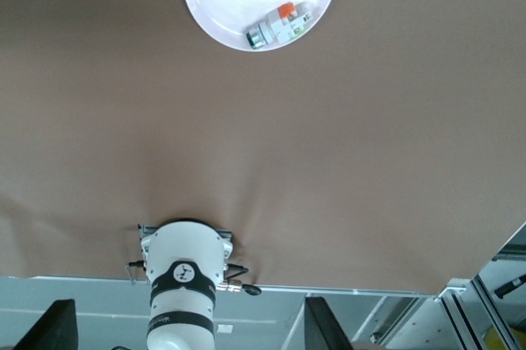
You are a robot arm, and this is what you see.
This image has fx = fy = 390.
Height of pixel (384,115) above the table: 0 millimeters.
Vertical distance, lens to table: 500 millimeters.
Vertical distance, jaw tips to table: 416 millimeters.
